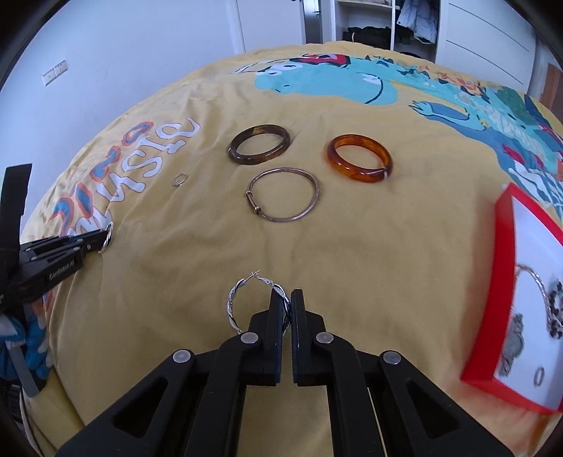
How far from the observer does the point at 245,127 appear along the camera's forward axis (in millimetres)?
273

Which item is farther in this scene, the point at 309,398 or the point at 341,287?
the point at 341,287

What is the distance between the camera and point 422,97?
314 mm

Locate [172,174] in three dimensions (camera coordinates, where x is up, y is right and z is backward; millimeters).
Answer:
(79, -137, -229)

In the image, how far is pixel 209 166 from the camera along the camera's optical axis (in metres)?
0.230

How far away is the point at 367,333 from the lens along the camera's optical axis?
12.3cm

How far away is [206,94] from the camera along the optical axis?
376 millimetres

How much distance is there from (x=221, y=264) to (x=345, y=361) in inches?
4.83

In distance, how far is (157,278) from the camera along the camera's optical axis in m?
0.156

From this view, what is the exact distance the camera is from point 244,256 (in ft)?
0.540

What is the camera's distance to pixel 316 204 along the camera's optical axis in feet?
0.617

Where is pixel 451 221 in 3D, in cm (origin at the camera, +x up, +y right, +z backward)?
(1.7, 15.4, -15.9)

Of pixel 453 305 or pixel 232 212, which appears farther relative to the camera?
pixel 232 212

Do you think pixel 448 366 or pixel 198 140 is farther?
pixel 198 140

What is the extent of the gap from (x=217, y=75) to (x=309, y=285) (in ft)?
2.183

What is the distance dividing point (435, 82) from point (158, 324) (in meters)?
0.799

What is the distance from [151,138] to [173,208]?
213 mm
